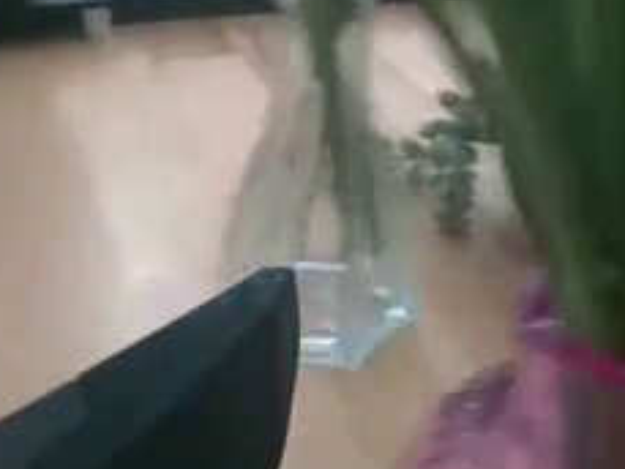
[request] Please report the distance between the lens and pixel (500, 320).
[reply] 313 millimetres
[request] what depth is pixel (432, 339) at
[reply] 305 millimetres
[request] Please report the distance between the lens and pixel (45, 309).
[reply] 319 millimetres
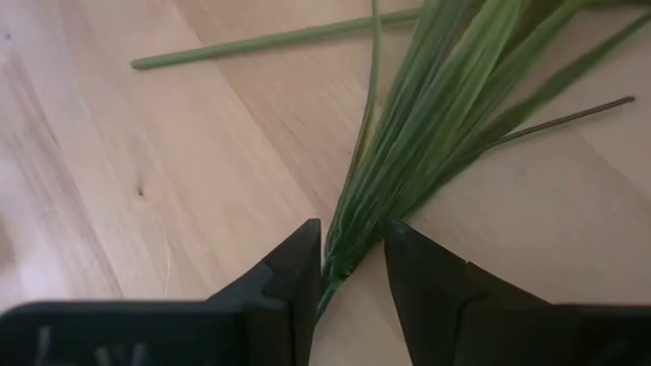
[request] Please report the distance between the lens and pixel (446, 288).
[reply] 65 millimetres
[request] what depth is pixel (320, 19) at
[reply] 156 millimetres
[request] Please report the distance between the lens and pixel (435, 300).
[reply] 70 millimetres
